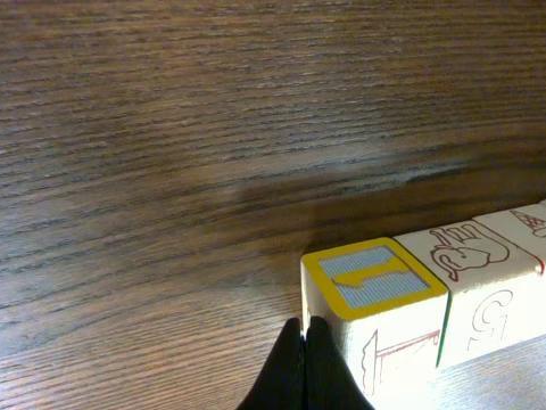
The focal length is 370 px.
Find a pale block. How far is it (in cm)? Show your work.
Position in the image: (488, 271)
Edge pixels: (458, 223), (501, 347)
Apparent size = sqrt((501 - 458)**2 + (347 - 223)**2) = 131 px
Real size ~ 3.7 cm
Distance = focal length * real size / apparent size = 370 * 3.7 / 131 = 10.5 cm
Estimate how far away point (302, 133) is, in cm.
9.3
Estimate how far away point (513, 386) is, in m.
0.186
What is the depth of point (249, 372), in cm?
11.8
